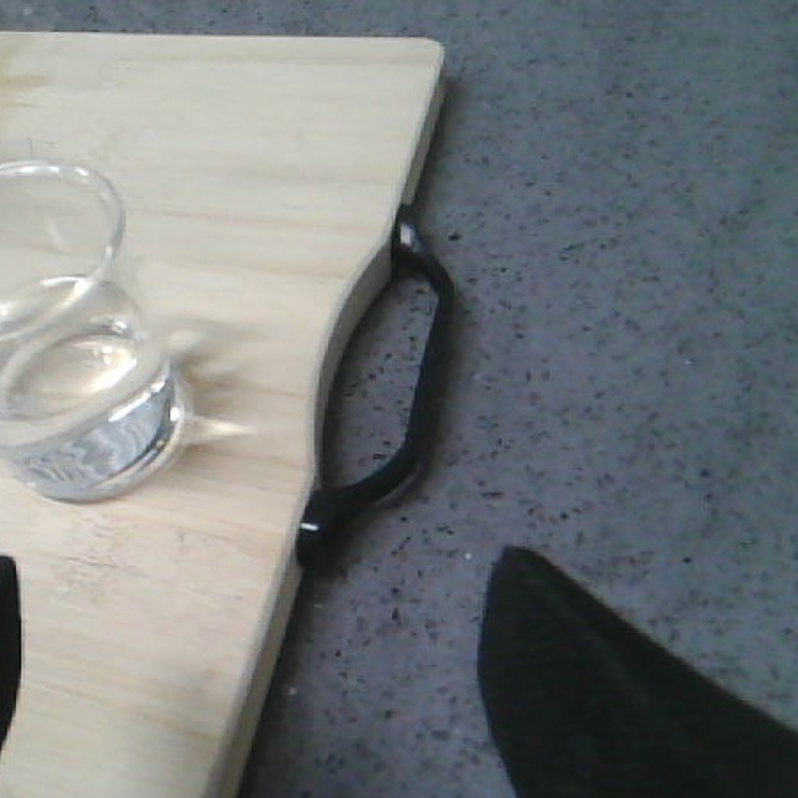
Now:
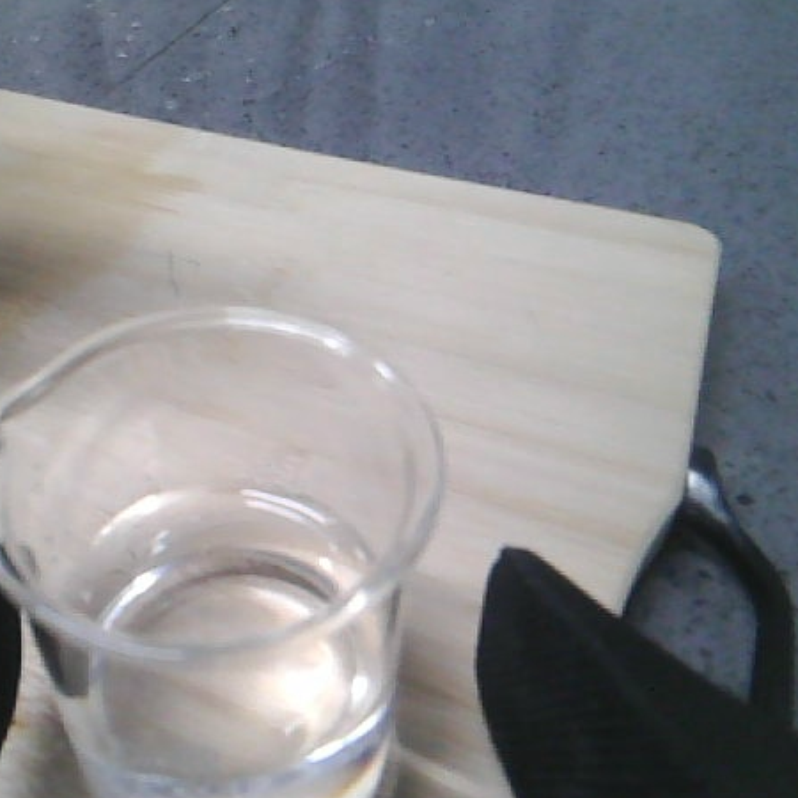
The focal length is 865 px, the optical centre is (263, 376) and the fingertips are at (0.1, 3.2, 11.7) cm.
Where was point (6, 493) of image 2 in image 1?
out of view
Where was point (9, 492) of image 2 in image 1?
out of view
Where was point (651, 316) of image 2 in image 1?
[383, 118]
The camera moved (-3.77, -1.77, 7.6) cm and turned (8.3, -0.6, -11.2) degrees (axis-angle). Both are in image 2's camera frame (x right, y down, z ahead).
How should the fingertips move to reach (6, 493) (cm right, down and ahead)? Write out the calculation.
Match in image 1: out of view, so can't triangulate
Depth by eye ≈ 9.9 cm
Right of the camera = (x − centre x) × depth ÷ focal length = (6 − 263) × 9.9 ÷ 865 = -2.9 cm
Down from the camera = (y − centre y) × depth ÷ focal length = (493 − 376) × 9.9 ÷ 865 = 1.3 cm
From the fingertips = (right, down, depth) − fingertips = (-2.9, 1.3, 9.9) − (0.1, 3.2, 11.7) = (-3.0, -1.9, -1.8) cm
Is that point where the fingertips would close? no
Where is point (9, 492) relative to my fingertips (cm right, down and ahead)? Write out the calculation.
Match in image 1: out of view, so can't triangulate
Depth by eye ≈ 9.9 cm
Right of the camera = (x − centre x) × depth ÷ focal length = (9 − 263) × 9.9 ÷ 865 = -2.9 cm
Down from the camera = (y − centre y) × depth ÷ focal length = (492 − 376) × 9.9 ÷ 865 = 1.3 cm
From the fingertips = (right, down, depth) − fingertips = (-2.9, 1.3, 9.9) − (0.1, 3.2, 11.7) = (-3.0, -1.9, -1.8) cm
Is that point where the fingertips would close? no
